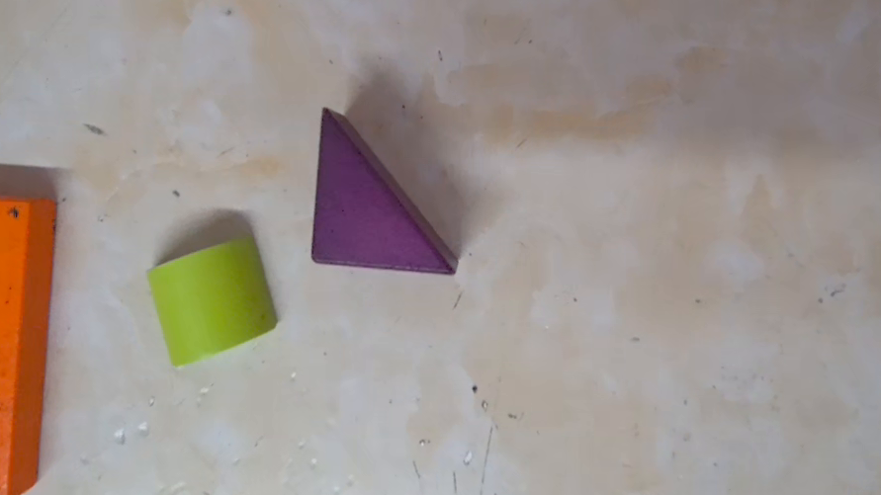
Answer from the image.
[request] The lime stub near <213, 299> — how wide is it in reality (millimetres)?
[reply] About 34 millimetres.
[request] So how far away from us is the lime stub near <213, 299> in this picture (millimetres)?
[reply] Maybe 209 millimetres.
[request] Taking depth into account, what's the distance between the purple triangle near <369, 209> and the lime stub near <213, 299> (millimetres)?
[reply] They're about 59 millimetres apart.
